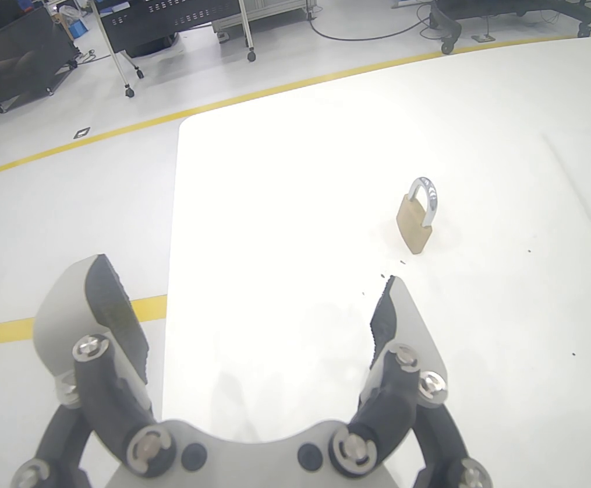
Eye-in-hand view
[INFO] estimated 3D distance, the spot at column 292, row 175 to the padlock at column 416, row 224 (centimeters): 15.6
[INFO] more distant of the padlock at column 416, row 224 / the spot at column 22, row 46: spot at column 22, row 46
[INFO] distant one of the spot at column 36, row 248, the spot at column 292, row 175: spot at column 36, row 248
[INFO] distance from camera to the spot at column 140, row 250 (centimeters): 121.1
